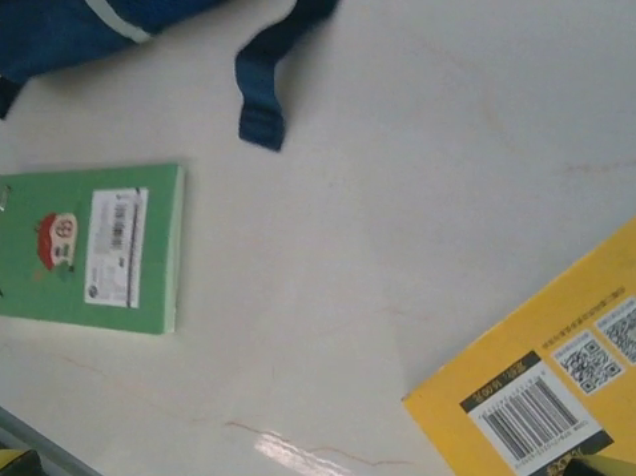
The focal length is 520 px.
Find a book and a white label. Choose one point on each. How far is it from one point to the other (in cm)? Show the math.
Book: at (87, 239), depth ≈ 29.6 cm
White label: at (119, 212), depth ≈ 28.6 cm
Difference in the image plane ≈ 2.6 cm
Depth difference = 29.6 − 28.6 = 1.0 cm
Distance = √(difference in the image plane² + depth difference²) = √(2.6² + 1.0²) = 2.8 cm
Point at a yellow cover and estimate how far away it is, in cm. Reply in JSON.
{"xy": [604, 366], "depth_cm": 17.4}
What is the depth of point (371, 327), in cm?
22.9
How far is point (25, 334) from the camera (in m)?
0.342
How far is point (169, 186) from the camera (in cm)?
27.1
